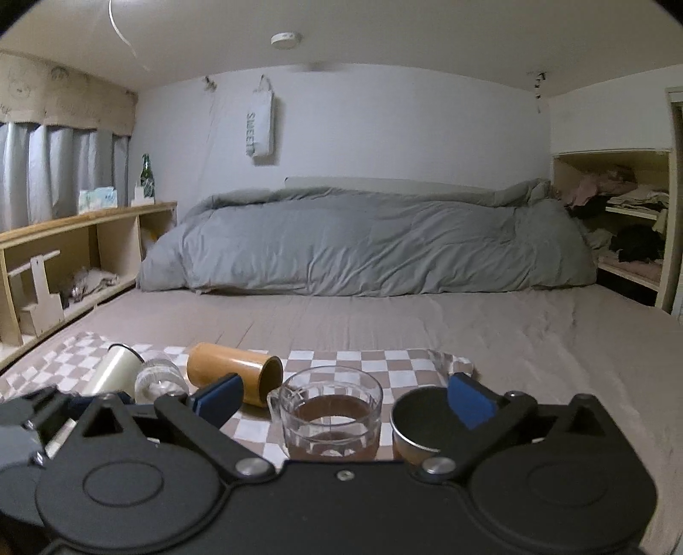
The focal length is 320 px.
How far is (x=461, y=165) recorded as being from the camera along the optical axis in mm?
1380

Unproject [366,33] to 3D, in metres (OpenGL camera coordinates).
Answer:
(0.067, 1.029, -0.922)

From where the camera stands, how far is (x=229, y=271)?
104.7 centimetres

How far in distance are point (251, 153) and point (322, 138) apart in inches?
12.91

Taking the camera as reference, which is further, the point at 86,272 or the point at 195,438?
the point at 86,272

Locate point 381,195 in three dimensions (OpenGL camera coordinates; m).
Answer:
(0.143, 0.447, -1.347)

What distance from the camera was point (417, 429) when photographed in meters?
0.250

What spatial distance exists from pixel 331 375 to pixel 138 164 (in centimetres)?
169.9

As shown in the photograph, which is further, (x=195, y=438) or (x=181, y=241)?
(x=181, y=241)

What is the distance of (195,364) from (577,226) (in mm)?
1579

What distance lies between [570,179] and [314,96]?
1.399 m

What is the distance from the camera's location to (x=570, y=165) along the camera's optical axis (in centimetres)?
132.7

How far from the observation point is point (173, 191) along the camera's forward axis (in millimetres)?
1367

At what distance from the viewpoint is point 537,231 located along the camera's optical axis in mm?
1194

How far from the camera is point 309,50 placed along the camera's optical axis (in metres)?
1.065

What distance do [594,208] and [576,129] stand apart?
0.423 meters

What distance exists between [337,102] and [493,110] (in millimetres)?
781

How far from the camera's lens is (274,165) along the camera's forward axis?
4.467ft

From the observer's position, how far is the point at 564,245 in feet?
3.620

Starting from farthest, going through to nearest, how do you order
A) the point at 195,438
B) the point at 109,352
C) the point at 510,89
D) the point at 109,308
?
the point at 510,89
the point at 109,308
the point at 109,352
the point at 195,438

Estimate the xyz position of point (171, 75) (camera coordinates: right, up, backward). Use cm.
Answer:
(-86.2, 107.8, -108.6)

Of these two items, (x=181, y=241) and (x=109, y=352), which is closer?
(x=109, y=352)

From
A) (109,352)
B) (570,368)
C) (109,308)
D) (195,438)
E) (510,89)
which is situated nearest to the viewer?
(195,438)
